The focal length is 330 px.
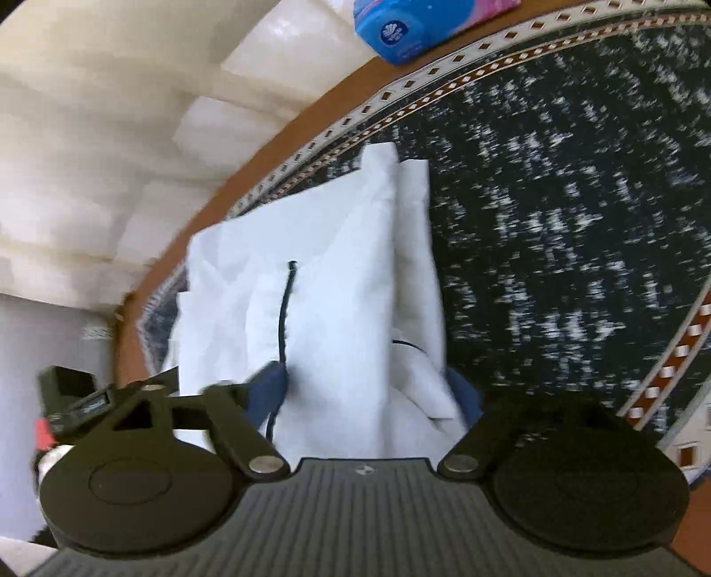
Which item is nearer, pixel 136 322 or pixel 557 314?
pixel 557 314

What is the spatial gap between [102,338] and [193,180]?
31.81 inches

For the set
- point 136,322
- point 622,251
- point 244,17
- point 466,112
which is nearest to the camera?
point 622,251

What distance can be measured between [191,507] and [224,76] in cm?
39.4

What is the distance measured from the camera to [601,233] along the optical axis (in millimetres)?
115

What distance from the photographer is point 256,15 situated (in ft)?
0.76

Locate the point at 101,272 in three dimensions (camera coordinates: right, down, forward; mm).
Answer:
(-673, -46, 681)

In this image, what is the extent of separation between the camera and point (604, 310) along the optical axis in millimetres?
108

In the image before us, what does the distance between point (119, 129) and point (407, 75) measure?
0.38 metres

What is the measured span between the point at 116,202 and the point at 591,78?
656 millimetres

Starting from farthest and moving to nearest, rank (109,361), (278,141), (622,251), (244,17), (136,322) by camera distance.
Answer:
(109,361)
(136,322)
(278,141)
(244,17)
(622,251)

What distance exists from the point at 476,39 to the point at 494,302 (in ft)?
0.64

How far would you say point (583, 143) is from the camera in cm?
12.4

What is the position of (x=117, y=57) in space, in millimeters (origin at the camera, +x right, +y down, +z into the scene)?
(-268, -258, 225)

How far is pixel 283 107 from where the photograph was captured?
347mm

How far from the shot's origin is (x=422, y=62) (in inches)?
8.51

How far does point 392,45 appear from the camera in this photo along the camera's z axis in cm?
21.2

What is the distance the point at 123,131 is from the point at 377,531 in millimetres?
499

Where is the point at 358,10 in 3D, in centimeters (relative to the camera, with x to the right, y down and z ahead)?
(-0.1, -23.0, 20.3)

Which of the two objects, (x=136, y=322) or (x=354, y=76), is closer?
(x=354, y=76)

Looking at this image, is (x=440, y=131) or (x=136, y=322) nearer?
(x=440, y=131)

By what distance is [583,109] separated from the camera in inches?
4.93

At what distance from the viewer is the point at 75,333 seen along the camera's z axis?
84.6 cm
